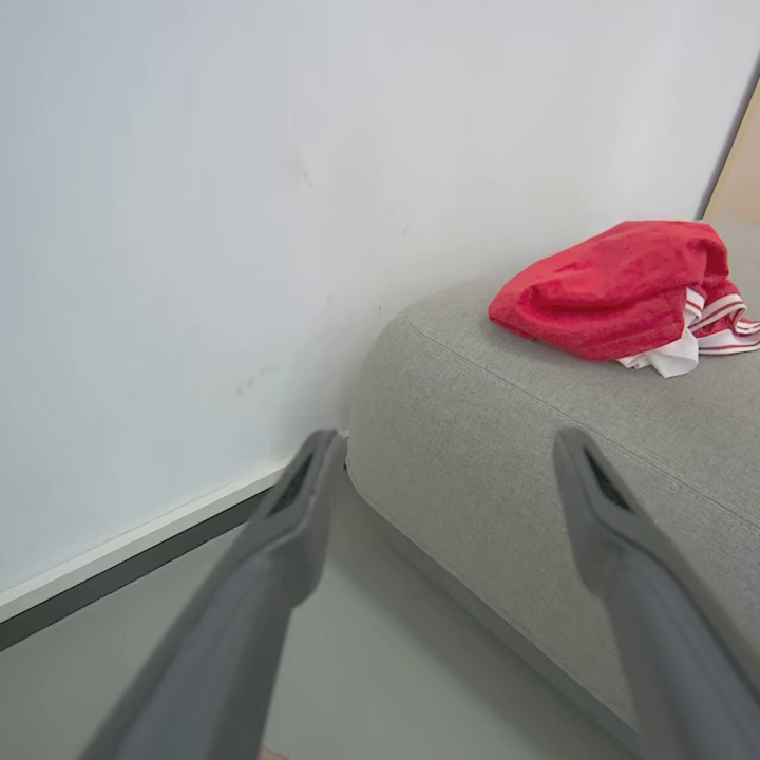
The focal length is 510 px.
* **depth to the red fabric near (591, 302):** 439 millimeters
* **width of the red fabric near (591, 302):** 182 millimeters
